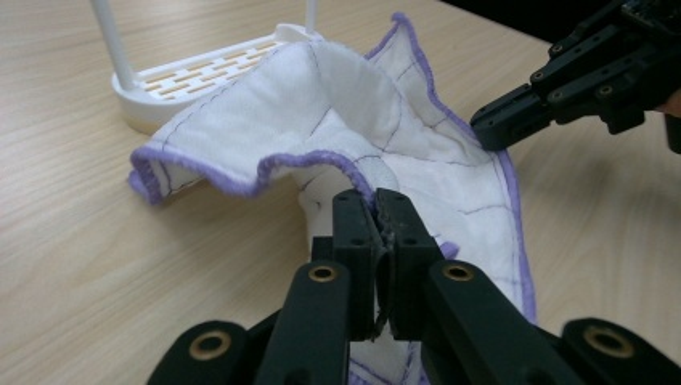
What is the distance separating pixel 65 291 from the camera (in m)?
0.149

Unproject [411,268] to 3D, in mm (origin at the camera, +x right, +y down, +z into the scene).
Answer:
(16, 17, 77)

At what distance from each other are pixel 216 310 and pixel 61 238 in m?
0.086

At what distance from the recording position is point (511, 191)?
21.6cm

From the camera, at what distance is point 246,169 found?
5.66 inches

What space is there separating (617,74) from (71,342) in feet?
0.912

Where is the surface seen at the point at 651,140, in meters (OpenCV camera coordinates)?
(0.275, -0.047, 0.306)

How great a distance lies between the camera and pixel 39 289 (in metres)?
0.148

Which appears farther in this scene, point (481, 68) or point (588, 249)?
point (481, 68)

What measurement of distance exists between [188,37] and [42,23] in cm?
12.1

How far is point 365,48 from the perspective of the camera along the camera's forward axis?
0.353 m

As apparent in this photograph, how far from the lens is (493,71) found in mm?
358

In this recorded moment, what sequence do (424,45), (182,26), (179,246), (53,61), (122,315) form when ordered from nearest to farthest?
1. (122,315)
2. (179,246)
3. (53,61)
4. (182,26)
5. (424,45)

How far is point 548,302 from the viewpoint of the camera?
178mm

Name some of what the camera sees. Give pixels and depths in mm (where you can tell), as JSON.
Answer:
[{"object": "white rack", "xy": [199, 76], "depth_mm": 257}, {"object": "purple hem", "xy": [307, 161]}]

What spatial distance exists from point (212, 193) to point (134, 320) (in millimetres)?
76

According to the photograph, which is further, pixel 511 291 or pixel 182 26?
pixel 182 26

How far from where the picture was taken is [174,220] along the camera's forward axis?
0.597 ft
